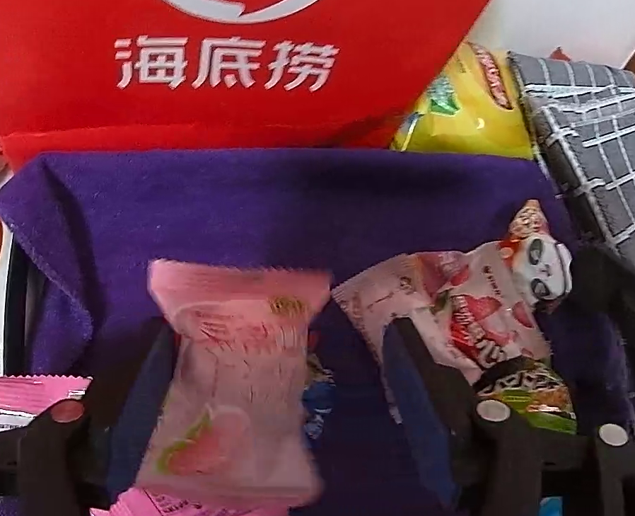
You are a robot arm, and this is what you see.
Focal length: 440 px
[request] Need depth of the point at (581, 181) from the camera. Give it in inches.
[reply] From where the picture was taken, the point at (581, 181) is about 10.3 inches away.
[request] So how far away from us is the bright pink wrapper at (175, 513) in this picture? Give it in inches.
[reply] The bright pink wrapper at (175, 513) is at a depth of 4.7 inches.
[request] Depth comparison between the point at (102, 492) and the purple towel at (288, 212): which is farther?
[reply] Between the point at (102, 492) and the purple towel at (288, 212), the one lying at greater depth is the purple towel at (288, 212).
